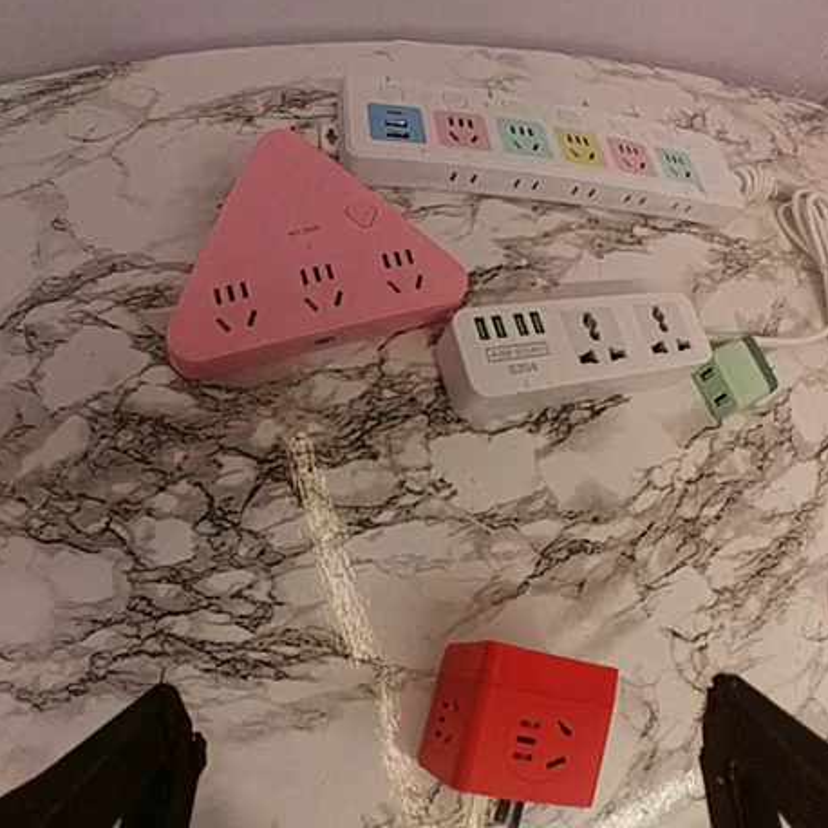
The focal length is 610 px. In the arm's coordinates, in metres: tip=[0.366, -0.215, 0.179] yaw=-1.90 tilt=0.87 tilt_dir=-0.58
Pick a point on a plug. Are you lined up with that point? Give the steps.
Plug: at (738, 376)
Where the gripper would land if lowered vertically: (337, 681)
Gap right in the picture ≈ 0.229 m
Gap up in the picture ≈ 0.164 m
Picture right, in the arm's axes = (cos(yaw), sin(yaw)) = (cos(-1.90), sin(-1.90)) = (-0.323, -0.946)
Picture up, in the arm's axes = (-sin(yaw), cos(yaw)) = (0.946, -0.323)
Move = gap right · picture right + gap up · picture up = 0.229 · (-0.323, -0.946) + 0.164 · (0.946, -0.323) = (0.081, -0.270) m
Target = tip + move = (0.366, -0.215) + (0.081, -0.270) = (0.447, -0.485) m
Length of the move = √(0.081² + (-0.270)²) = 0.282 m
Lined up (within 0.02 m)? 0.282 ≥ 0.02, so no
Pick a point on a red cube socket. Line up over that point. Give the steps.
Red cube socket: at (521, 718)
Where the gripper would land if lowered vertically: (337, 681)
Gap right in the picture ≈ 0.061 m
Gap up in the picture ≈ -0.013 m
Picture right, in the arm's axes = (cos(yaw), sin(yaw)) = (cos(-1.90), sin(-1.90)) = (-0.323, -0.946)
Picture up, in the arm's axes = (-sin(yaw), cos(yaw)) = (0.946, -0.323)
Move = gap right · picture right + gap up · picture up = 0.061 · (-0.323, -0.946) + (-0.013) · (0.946, -0.323) = (-0.032, -0.054) m
Target = tip + move = (0.366, -0.215) + (-0.032, -0.054) = (0.334, -0.269) m
Length of the move = √((-0.032)² + (-0.054)²) = 0.063 m
Lined up before moving (within 0.02 m)? 0.063 ≥ 0.02, so no
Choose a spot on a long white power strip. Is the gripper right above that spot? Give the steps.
Long white power strip: at (423, 136)
Where the gripper would land if lowered vertically: (337, 681)
Gap right in the picture ≈ 0.030 m
Gap up in the picture ≈ 0.297 m
Picture right, in the arm's axes = (cos(yaw), sin(yaw)) = (cos(-1.90), sin(-1.90)) = (-0.323, -0.946)
Picture up, in the arm's axes = (-sin(yaw), cos(yaw)) = (0.946, -0.323)
Move = gap right · picture right + gap up · picture up = 0.030 · (-0.323, -0.946) + 0.297 · (0.946, -0.323) = (0.271, -0.124) m
Target = tip + move = (0.366, -0.215) + (0.271, -0.124) = (0.637, -0.339) m
Length of the move = √(0.271² + (-0.124)²) = 0.298 m
Lined up (within 0.02 m)? 0.298 ≥ 0.02, so no
